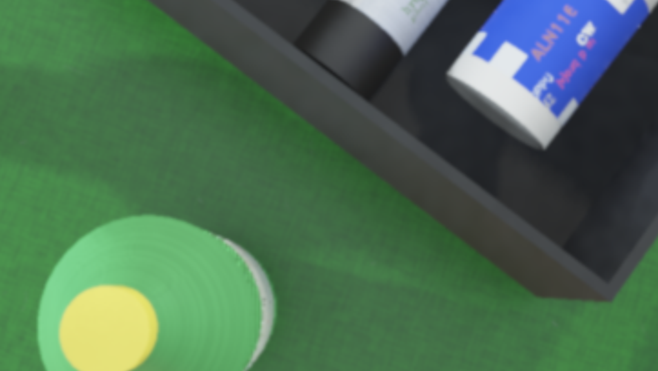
Need depth of the spot at pixel <548, 279> from the camera. No need to be exact. Tell me briefly.
=> Approximately 0.56 m.
Need depth of the spot at pixel <555, 319> from the camera. No need to be exact. Tell me briefly.
=> Approximately 0.66 m.
Need depth of the spot at pixel <549, 177> from the camera. No need to be exact. Tell me briefly.
=> Approximately 0.66 m.
Need depth of the spot at pixel <502, 268> from the camera. No need to be exact. Tell me briefly.
=> Approximately 0.65 m.
Need depth of the spot at pixel <179, 110> from the camera. No need to be exact. Tell me briefly.
=> Approximately 0.67 m.
Need depth of the spot at pixel <222, 31> from the camera. No need to be exact. Tell me briefly.
=> Approximately 0.57 m.
How far do you reckon the spot at pixel <555, 319> is from the spot at pixel <222, 31>? No need to be exact. Tell me briefly.
=> Around 0.28 m, point to point.
I want to know how far the spot at pixel <179, 110> is from the spot at pixel <549, 177>. No need to be exact. Answer in a sentence.
=> The distance is about 0.25 m.
